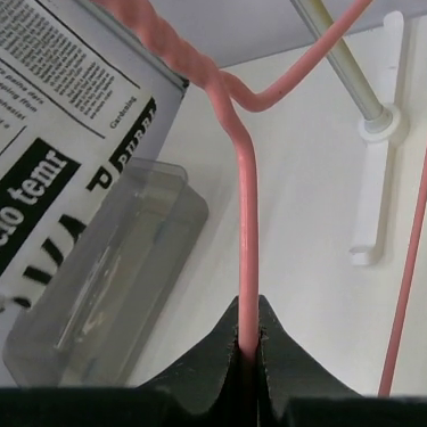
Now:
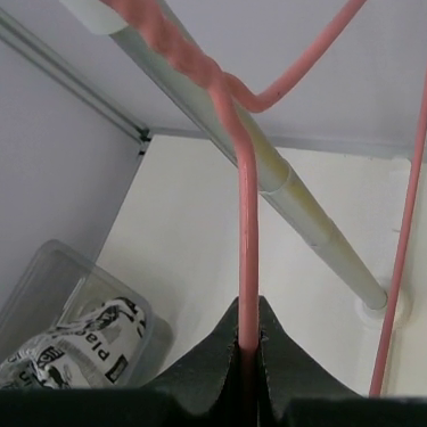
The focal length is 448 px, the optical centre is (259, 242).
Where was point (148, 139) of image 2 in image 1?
[187, 85]
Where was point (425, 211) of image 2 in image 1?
[418, 51]
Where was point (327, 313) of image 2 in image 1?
[338, 152]
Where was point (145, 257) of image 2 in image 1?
[186, 164]
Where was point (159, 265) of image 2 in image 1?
[198, 165]
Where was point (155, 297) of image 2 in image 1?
[194, 190]
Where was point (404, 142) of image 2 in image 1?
[398, 7]
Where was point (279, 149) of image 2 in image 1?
[295, 50]
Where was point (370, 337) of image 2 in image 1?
[373, 150]
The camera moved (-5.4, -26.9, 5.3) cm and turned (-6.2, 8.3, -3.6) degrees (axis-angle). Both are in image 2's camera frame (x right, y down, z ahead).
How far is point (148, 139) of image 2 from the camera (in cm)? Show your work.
Match in image 1: (187, 85)
Lens distortion: small
With the camera's turn undone = (187, 85) rotated by (6.2, -8.3, 3.6) degrees = (126, 15)
Shift in y = 15 - 139 = -124 px
Pixels from centre = 15 - 242 = -227 px
Depth = (focal length * move down - pixels from centre * move ahead) / shift = (448 * (-26.9) - (-227) * 5.3) / (-124) = (-12051.2 - (-1203.1)) / (-124) = -10848.1 / (-124) = 87.5 cm
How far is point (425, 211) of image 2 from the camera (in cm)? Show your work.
Match in image 1: (418, 51)
Lens distortion: small
With the camera's turn undone = (418, 51) rotated by (6.2, -8.3, 3.6) degrees = (367, 9)
Shift in y = 9 - 211 = -202 px
Pixels from centre = 9 - 242 = -233 px
Depth = (focal length * move down - pixels from centre * move ahead) / shift = (448 * (-26.9) - (-233) * 5.3) / (-202) = (-12051.2 - (-1234.9)) / (-202) = -10816.3 / (-202) = 53.5 cm
